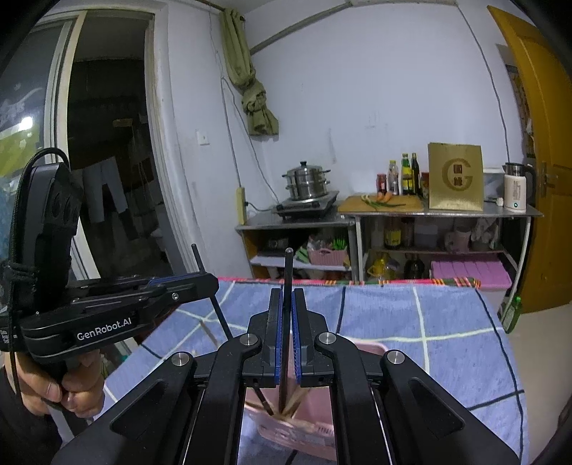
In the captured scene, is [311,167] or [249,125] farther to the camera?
[249,125]

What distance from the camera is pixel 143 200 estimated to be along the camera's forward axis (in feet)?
8.758

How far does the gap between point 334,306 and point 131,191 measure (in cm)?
307.6

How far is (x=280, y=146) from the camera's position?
5.122 ft

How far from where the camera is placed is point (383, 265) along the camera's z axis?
1346 mm

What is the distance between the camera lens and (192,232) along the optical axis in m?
1.156

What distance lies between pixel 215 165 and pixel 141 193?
2.171 meters

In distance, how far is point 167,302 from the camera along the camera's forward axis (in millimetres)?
123

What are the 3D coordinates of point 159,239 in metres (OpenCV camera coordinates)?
(-1.460, -0.007, 2.278)

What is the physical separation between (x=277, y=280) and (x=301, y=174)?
822mm

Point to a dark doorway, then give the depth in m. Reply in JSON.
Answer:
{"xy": [107, 161], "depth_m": 1.839}

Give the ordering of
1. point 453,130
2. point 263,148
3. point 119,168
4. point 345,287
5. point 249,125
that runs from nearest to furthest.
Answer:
point 345,287 → point 453,130 → point 249,125 → point 263,148 → point 119,168

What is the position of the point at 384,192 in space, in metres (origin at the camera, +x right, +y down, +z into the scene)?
(0.641, -0.302, 1.290)

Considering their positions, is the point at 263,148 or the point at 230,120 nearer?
the point at 230,120

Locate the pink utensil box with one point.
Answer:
(317, 410)

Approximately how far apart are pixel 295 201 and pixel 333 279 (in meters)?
0.526

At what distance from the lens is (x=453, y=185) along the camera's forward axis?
2.501 ft

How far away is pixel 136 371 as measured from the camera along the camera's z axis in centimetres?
32.9

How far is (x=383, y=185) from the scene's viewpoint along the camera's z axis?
4.246 ft
